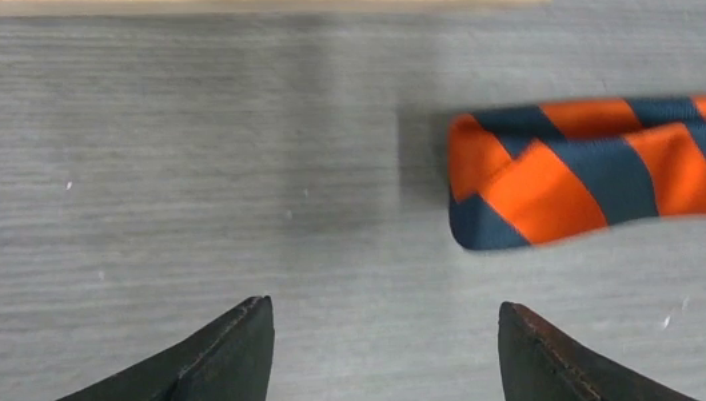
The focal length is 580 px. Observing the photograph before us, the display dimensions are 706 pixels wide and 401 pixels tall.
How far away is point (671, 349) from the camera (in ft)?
0.742

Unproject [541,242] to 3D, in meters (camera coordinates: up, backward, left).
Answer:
(-0.014, -0.187, -0.063)

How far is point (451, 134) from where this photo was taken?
19.1 centimetres

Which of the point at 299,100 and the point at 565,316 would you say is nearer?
the point at 299,100

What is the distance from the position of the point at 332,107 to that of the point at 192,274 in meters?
0.073

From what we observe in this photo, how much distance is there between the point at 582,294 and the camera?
0.704 ft

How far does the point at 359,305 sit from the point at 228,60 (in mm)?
92

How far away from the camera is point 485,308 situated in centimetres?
21.1

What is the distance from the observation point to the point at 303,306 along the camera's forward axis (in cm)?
20.3

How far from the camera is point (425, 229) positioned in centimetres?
20.1

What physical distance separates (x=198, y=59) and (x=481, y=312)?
130 mm

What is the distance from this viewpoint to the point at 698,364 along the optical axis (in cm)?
23.0

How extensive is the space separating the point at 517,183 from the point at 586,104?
4.3 centimetres

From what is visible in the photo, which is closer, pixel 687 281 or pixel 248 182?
pixel 248 182

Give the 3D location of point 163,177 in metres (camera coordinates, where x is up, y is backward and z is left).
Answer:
(0.007, -0.187, 0.059)

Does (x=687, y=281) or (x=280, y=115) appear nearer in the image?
(x=280, y=115)

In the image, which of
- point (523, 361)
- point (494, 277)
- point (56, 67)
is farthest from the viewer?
point (494, 277)

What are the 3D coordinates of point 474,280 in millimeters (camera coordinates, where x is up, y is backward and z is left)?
(-29, -208, -45)

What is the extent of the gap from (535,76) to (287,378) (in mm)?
138

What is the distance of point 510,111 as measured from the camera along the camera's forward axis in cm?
19.3

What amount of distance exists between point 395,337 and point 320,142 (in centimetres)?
7.7

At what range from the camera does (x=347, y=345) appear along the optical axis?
0.685 ft

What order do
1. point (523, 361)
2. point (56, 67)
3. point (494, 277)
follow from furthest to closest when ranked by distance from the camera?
1. point (494, 277)
2. point (56, 67)
3. point (523, 361)
